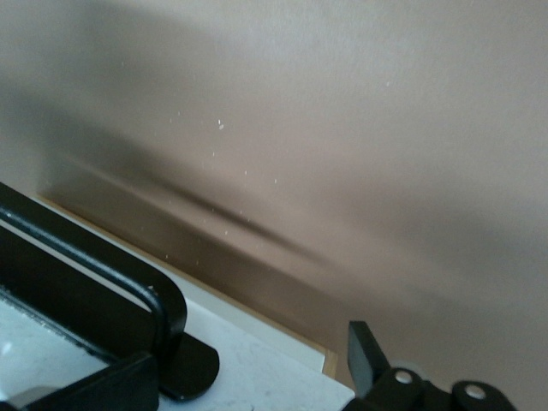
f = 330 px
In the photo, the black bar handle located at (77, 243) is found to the left of the gripper.
